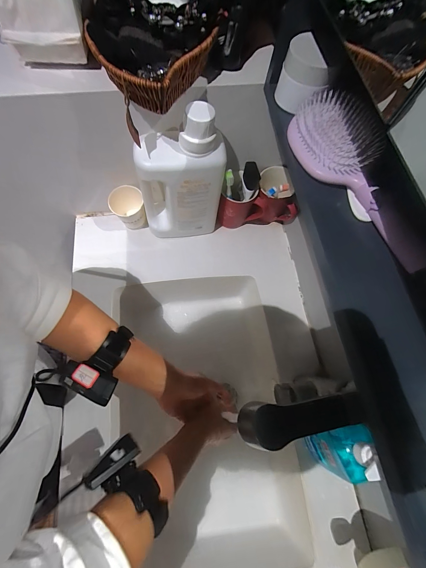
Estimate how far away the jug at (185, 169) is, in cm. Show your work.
Edge pixels: (190, 102), (190, 236)
Actual size: about 26.5 cm
Apparent size = 236 - 102 = 134 px
Focal length: about 270 px
Distance from the camera = focal length * actual size / apparent size = 270 * 26.5 / 134 = 53.4 cm
